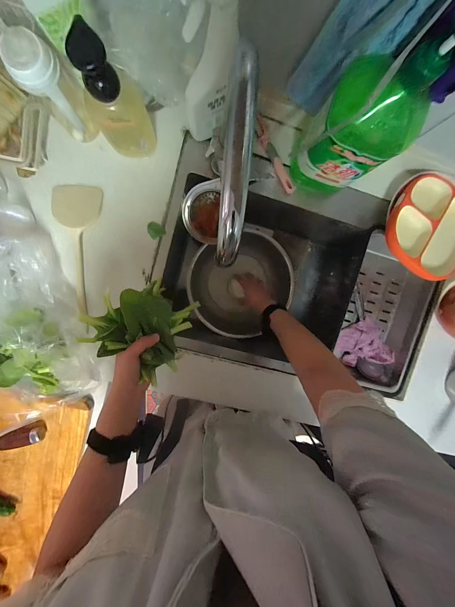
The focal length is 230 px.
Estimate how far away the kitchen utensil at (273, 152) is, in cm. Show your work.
Edges: (256, 116), (290, 194)
Real size ≈ 18.0 cm
Size in the image = √((290 − 256)² + (194 − 116)²) = 85 px
Distance from the camera = focal length × real size / size in the image = 230 × 18.0 / 85 = 48.7 cm
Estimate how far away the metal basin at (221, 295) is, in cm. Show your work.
Edges: (246, 225), (246, 338)
Real size ≈ 32.3 cm
Size in the image = 338 − 225 = 113 px
Distance from the camera = focal length × real size / size in the image = 230 × 32.3 / 113 = 65.7 cm
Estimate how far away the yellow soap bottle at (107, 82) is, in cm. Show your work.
Edges: (71, 22), (150, 155)
Real size ≈ 24.4 cm
Size in the image = √((150 − 71)² + (155 − 22)²) = 155 px
Distance from the camera = focal length × real size / size in the image = 230 × 24.4 / 155 = 36.2 cm
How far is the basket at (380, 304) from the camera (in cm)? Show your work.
Edges: (374, 230), (400, 400)
Real size ≈ 43.5 cm
Size in the image = √((400 − 374)² + (400 − 230)²) = 172 px
Distance from the camera = focal length × real size / size in the image = 230 × 43.5 / 172 = 58.2 cm
